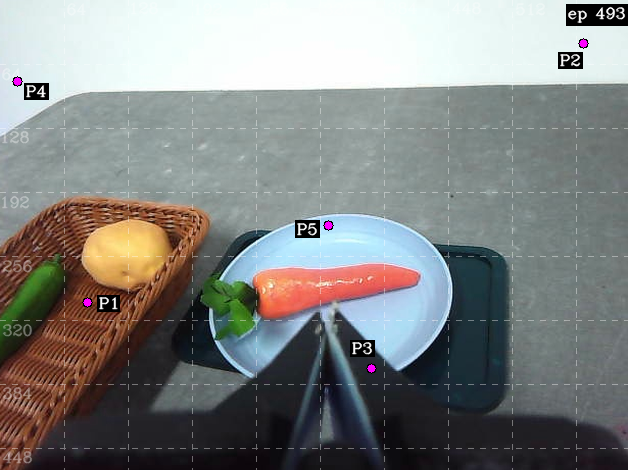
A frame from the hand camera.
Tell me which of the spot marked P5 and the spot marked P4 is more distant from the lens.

the spot marked P4

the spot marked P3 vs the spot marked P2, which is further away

the spot marked P2

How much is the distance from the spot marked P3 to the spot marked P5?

approximately 358 mm

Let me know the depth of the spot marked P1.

approximately 440 mm

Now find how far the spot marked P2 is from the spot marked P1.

approximately 681 mm

